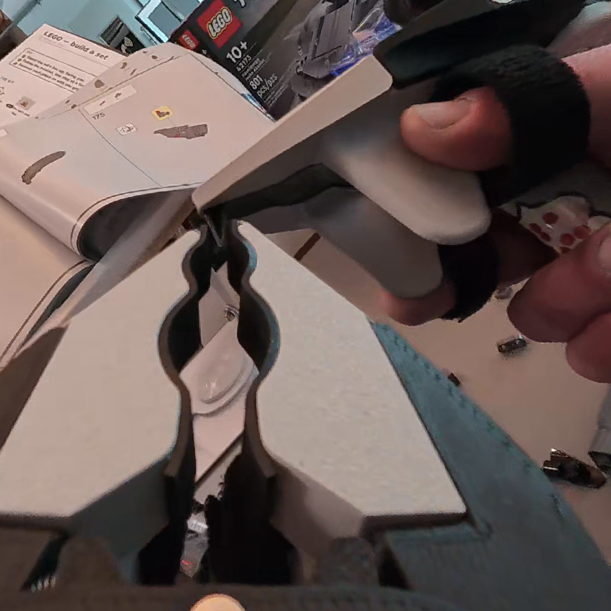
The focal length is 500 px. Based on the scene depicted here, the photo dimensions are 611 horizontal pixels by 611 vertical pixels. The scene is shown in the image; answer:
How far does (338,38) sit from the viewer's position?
612 millimetres

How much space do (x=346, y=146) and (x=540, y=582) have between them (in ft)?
0.364

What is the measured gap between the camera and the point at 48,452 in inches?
2.62

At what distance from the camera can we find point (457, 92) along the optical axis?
5.66 inches

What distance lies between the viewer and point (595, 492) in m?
0.248

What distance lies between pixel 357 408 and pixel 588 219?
113 millimetres

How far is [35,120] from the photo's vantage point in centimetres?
44.0

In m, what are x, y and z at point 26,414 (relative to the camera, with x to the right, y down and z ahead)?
(-0.043, 0.017, 0.071)

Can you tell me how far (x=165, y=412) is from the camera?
0.075 meters

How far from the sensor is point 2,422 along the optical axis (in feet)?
0.228

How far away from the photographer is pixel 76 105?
459 mm

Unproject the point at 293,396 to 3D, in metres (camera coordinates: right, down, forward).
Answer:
(-0.003, 0.014, 0.082)

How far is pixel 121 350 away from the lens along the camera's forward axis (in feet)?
0.279

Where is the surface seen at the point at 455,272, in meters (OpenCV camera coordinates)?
(0.047, -0.012, 0.178)
